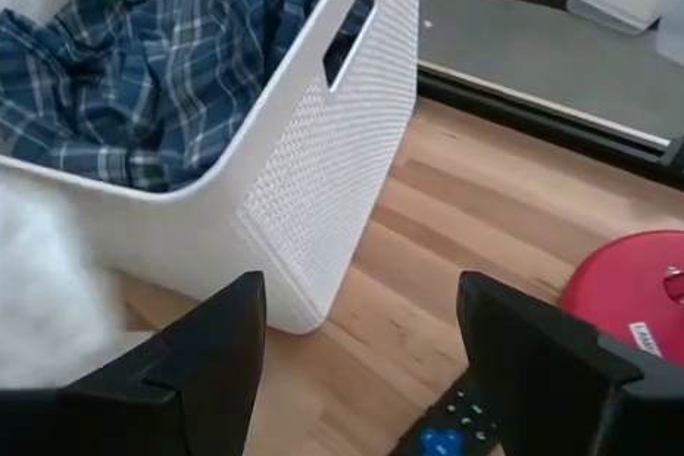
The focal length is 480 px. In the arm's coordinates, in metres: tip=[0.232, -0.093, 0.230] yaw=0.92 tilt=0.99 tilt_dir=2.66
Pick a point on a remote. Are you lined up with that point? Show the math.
Remote: at (442, 443)
Spot straight below the gripper: (432, 445)
Error right in the image ~ 0.005 m
Error up in the image ~ 0.001 m
Image right, in the arm's axes = (cos(yaw), sin(yaw)) = (cos(0.92), sin(0.92)) = (0.606, 0.796)
Image up, in the arm's axes = (-sin(yaw), cos(yaw)) = (-0.796, 0.606)
Move = error right * image right + error up * image up = 0.005 * (0.606, 0.796) + 0.001 * (-0.796, 0.606) = (0.002, 0.005) m
Target = tip + move = (0.232, -0.093) + (0.002, 0.005) = (0.234, -0.088) m
Length of the move = sqrt(0.002**2 + 0.005**2) = 0.005 m
Lined up (within 0.02 m)? 0.005 < 0.02, so yes
